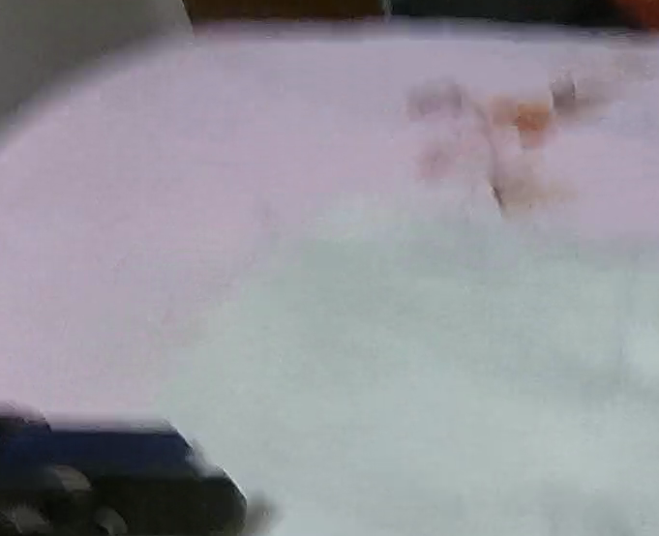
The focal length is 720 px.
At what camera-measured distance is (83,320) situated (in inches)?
13.19

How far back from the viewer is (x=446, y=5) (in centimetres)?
106.4

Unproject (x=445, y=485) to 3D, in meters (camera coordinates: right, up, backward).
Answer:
(0.033, -0.062, -0.199)

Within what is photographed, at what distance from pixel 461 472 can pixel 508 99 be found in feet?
0.85

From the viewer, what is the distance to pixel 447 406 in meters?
0.22

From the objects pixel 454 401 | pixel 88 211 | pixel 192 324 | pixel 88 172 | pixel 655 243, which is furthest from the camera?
pixel 88 172

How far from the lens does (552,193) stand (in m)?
0.31

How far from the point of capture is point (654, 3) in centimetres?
101.7

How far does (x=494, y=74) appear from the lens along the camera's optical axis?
0.43 m

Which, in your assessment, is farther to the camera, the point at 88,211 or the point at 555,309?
the point at 88,211

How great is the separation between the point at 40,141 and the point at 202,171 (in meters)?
0.23

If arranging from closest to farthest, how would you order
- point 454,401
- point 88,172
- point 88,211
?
point 454,401 < point 88,211 < point 88,172

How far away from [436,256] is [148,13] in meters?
2.55

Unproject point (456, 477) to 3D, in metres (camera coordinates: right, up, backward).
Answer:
(0.036, -0.060, -0.200)

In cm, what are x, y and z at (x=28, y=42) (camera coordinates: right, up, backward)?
(-102.1, 79.7, -221.5)

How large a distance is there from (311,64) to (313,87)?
2.13 inches

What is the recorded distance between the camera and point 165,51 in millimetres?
689

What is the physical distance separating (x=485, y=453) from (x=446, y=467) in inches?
0.48

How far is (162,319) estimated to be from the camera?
12.36 inches

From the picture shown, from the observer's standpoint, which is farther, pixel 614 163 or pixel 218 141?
pixel 218 141

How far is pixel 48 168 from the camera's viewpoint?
519 millimetres

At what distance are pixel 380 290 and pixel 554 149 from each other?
12.4 cm

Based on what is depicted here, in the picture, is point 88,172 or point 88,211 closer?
point 88,211
